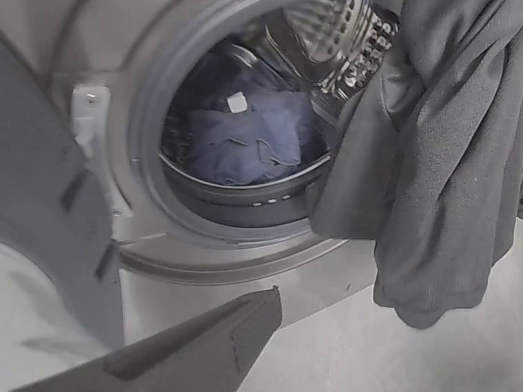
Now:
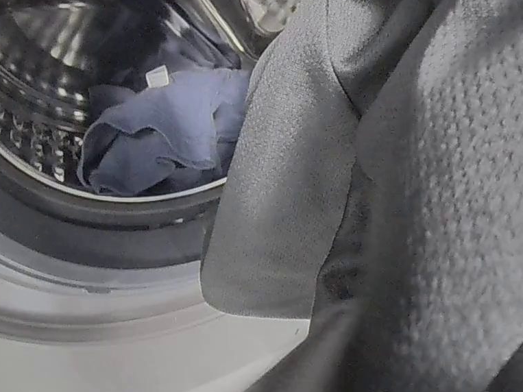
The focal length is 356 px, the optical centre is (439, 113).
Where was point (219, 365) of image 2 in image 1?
[291, 313]
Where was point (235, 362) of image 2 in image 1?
[302, 312]
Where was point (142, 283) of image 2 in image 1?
[258, 237]
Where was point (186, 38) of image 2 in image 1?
[256, 69]
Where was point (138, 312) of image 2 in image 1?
[251, 259]
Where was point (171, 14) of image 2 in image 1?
[245, 52]
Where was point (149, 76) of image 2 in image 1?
[230, 101]
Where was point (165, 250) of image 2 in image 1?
[270, 217]
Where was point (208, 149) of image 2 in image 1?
[294, 151]
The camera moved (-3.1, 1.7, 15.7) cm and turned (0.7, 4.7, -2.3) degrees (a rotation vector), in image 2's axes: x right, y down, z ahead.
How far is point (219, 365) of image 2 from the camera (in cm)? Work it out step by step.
Match in image 1: (291, 313)
Lens distortion: too large to triangulate
Depth by eye ≈ 33.8 cm
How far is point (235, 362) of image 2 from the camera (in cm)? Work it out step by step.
Match in image 1: (302, 312)
Lens distortion: too large to triangulate
Depth by eye ≈ 36.3 cm
